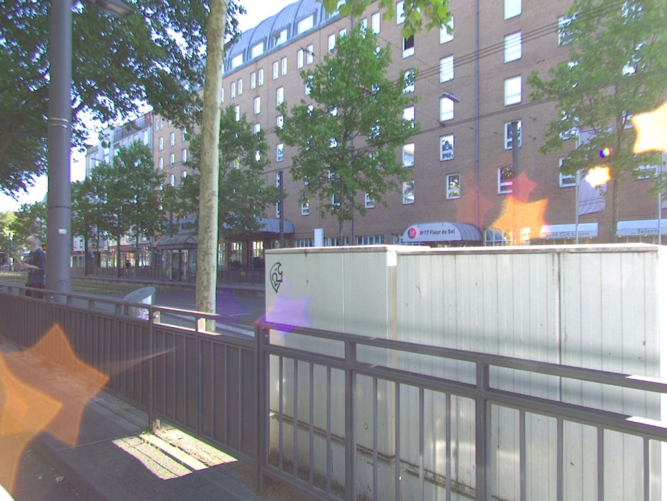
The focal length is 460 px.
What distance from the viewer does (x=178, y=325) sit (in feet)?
34.0

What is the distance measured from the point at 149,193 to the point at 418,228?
75.8 ft

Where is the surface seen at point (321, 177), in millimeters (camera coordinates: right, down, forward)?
(-566, -3417, 22314)

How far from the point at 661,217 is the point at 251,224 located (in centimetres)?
2284

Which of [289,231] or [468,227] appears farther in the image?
[289,231]

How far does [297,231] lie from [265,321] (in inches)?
1225

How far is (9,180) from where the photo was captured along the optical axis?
38.9 m

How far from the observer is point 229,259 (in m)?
52.5

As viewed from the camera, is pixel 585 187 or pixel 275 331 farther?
pixel 585 187

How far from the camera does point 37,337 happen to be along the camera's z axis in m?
6.06

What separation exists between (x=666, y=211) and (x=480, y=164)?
10961 millimetres

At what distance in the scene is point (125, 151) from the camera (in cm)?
3854

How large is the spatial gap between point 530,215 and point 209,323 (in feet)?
76.1

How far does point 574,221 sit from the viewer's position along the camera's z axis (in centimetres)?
2633

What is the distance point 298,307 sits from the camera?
16.9 metres

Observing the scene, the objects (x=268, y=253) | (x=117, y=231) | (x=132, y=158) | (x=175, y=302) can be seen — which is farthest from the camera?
(x=117, y=231)

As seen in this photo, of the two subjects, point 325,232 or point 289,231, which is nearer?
point 325,232

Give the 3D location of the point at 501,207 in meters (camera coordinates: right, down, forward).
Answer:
(10.91, -2.71, 29.50)

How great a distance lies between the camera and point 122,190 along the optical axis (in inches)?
1496

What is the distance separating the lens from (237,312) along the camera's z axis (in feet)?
50.6

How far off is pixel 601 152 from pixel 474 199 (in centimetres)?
1852

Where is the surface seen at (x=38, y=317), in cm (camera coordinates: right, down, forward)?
(-377, 83, 598)

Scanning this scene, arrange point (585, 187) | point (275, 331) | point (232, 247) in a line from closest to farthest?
1. point (275, 331)
2. point (585, 187)
3. point (232, 247)
